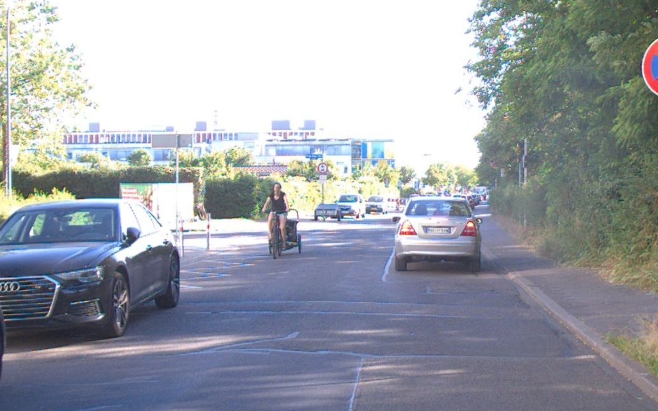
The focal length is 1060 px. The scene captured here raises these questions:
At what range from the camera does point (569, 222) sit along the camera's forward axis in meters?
22.8

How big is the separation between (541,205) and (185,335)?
2099 cm

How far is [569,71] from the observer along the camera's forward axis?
58.4 ft

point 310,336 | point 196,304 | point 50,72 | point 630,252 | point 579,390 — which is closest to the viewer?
point 579,390

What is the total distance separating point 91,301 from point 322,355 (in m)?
2.60

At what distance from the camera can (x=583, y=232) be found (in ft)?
74.4

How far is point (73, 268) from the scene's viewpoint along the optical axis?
440 inches

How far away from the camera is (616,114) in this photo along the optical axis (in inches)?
803

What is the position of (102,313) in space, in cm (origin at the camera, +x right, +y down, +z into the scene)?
(-235, 108, 1132)

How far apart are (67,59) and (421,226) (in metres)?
32.4

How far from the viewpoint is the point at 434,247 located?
1962 centimetres

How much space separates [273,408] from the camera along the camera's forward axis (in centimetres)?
764

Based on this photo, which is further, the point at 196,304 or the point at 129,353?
the point at 196,304

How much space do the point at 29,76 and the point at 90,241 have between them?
4210 cm

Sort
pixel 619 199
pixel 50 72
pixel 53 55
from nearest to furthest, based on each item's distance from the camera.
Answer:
1. pixel 619 199
2. pixel 50 72
3. pixel 53 55

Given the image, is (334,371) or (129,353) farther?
(129,353)

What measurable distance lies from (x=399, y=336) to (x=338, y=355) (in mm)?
1510

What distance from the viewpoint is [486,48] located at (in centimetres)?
2897

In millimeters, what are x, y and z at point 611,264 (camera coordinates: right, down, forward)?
(5259, 1061, 19336)

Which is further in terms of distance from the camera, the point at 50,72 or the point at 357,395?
the point at 50,72

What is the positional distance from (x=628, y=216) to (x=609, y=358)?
833cm

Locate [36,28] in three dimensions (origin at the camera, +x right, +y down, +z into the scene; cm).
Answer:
(-1343, -783, 5025)

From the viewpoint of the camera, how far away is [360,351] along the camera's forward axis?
34.2ft
